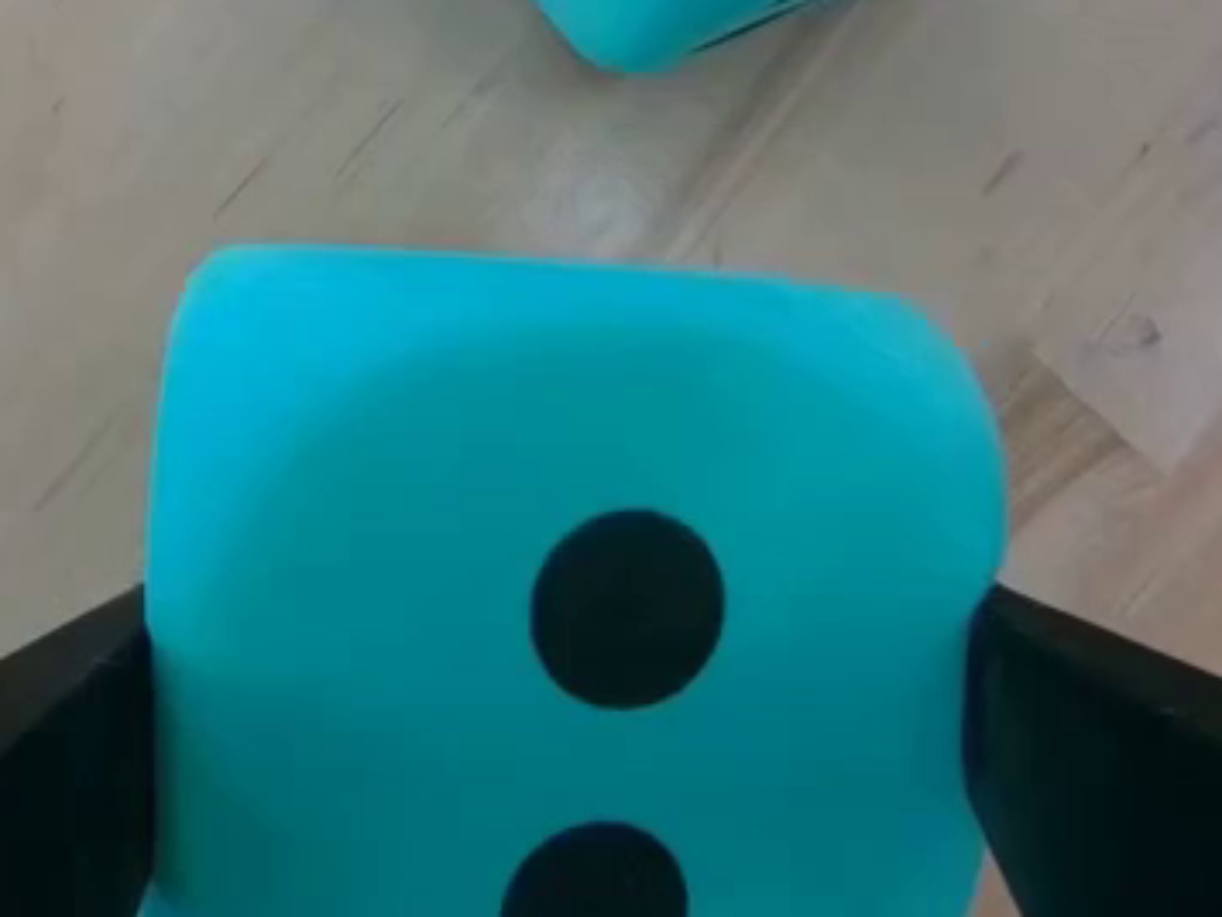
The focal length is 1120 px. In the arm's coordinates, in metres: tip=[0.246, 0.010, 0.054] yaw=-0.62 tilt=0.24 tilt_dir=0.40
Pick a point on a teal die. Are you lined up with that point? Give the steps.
Teal die: at (564, 661)
Where the gripper would land: (572, 619)
Error right in the image: about -0.005 m
Error up in the image: about 0.002 m
Image right, in the arm's axes = (cos(yaw), sin(yaw)) = (cos(-0.62), sin(-0.62)) = (0.814, -0.581)
Image up, in the arm's axes = (-sin(yaw), cos(yaw)) = (0.581, 0.814)
Move = error right * image right + error up * image up = -0.005 * (0.814, -0.581) + 0.002 * (0.581, 0.814) = (-0.003, 0.005) m
Target = tip + move = (0.246, 0.010) + (-0.003, 0.005) = (0.243, 0.015) m
Length of the move = sqrt((-0.003)^2 + 0.005^2) = 0.006 m
Lined up (within 0.02 m)? 0.006 < 0.02, so yes
